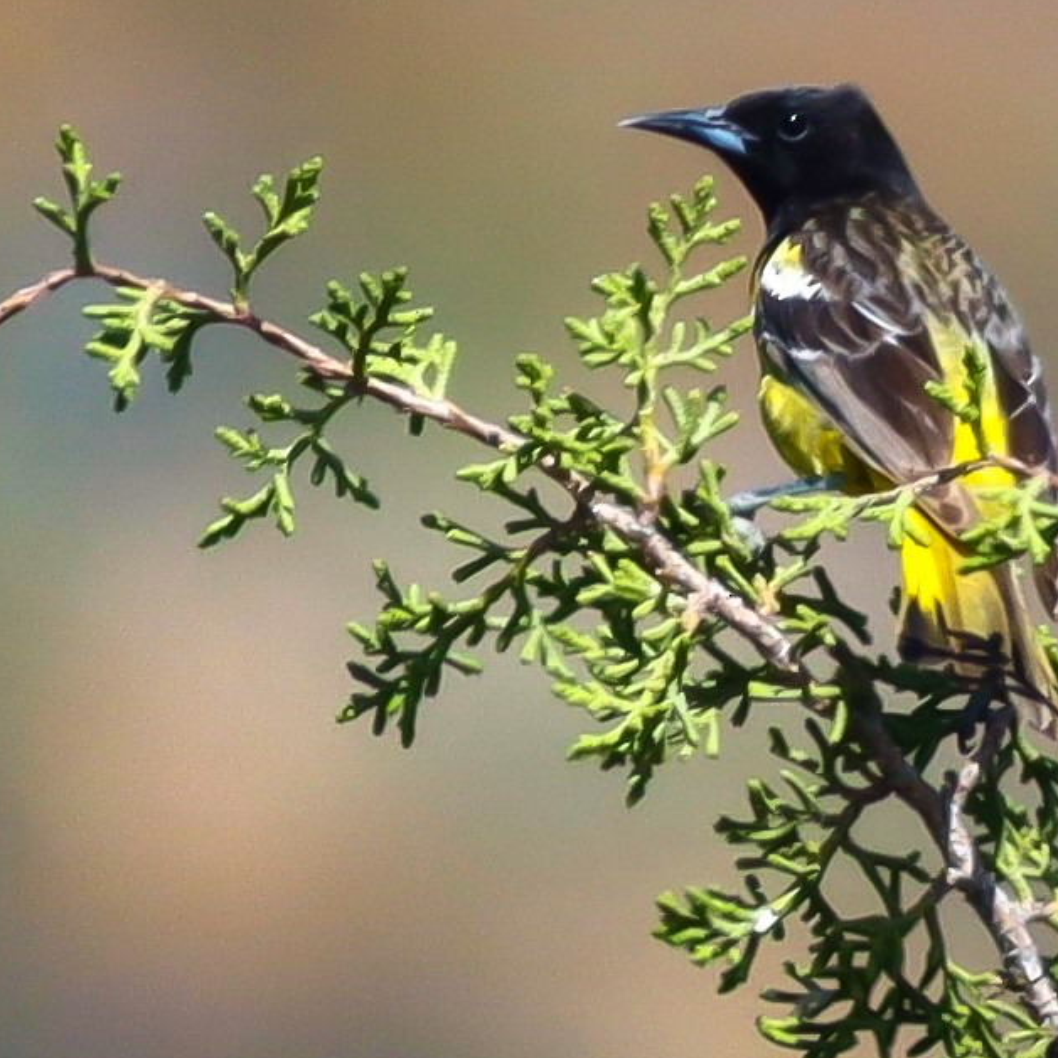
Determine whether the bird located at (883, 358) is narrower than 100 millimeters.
Yes

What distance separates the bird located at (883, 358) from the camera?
27.8 inches

